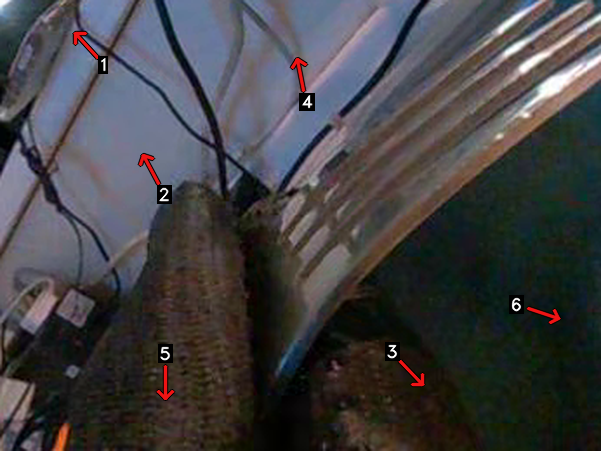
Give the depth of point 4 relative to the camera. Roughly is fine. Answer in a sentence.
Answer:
From the look of it, point 4 is 23 inches from the camera.
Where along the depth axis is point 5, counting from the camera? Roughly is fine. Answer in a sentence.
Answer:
Point 5 sits 2 inches from the camera.
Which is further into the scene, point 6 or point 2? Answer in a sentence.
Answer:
When point 6 and point 2 are compared by camera distance, the farther is point 2.
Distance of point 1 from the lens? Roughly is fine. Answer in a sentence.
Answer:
Point 1 has a depth from the camera of 22 inches.
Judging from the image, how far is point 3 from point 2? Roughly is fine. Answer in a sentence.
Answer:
Measured in 3D, the distance from point 3 to point 2 is 25 inches.
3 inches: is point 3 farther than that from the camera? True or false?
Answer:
False
